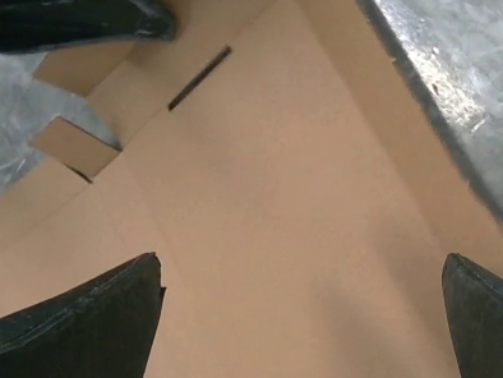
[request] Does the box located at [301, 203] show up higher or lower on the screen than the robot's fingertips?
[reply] higher
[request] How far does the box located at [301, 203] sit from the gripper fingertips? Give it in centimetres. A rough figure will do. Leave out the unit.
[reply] 9
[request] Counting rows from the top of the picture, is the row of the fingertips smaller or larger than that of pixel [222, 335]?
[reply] smaller
